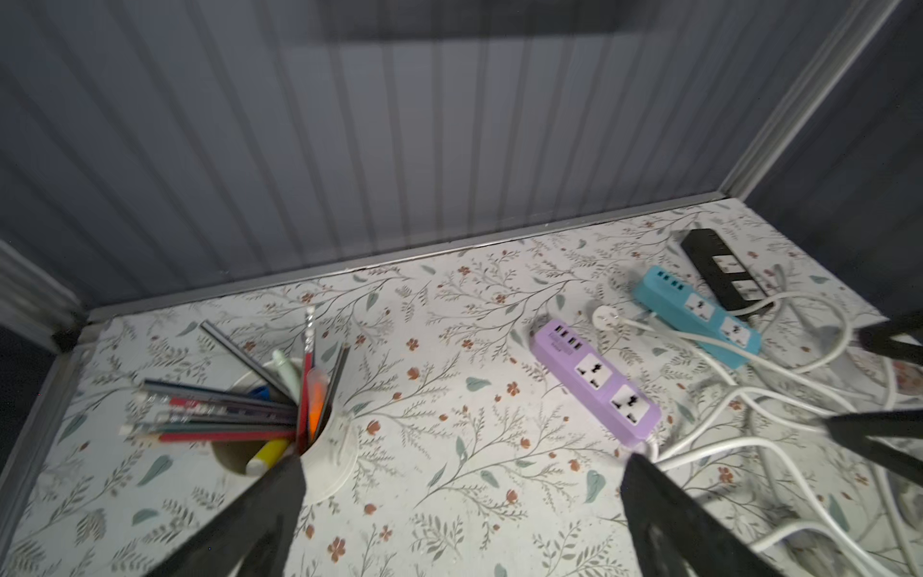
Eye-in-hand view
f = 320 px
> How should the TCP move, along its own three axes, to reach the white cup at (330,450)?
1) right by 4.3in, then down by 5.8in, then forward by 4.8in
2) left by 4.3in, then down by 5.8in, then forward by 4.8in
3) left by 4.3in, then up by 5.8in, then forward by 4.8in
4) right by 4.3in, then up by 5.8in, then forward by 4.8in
2
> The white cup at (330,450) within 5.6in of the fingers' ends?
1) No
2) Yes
1
